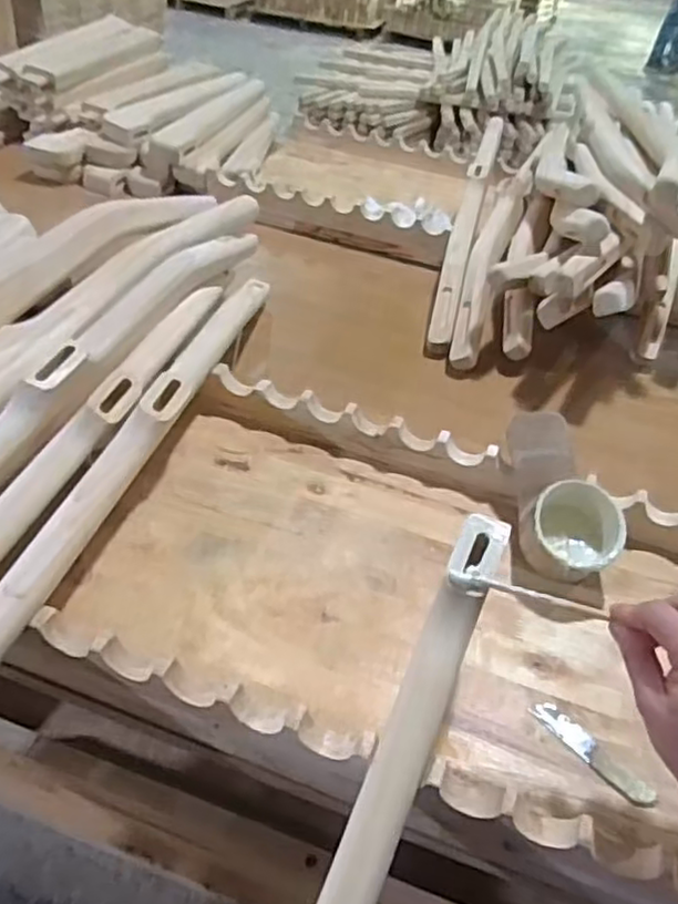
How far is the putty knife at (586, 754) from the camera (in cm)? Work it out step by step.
Edge pixels: (536, 703), (652, 806)
True size across the view ≈ 11.5 cm
Size in pixels = √((652 − 536)² + (806 − 703)²) = 155 px
Focal length ≈ 740 px
Distance from the camera = focal length × true size / size in pixels = 740 × 11.5 / 155 = 54.9 cm
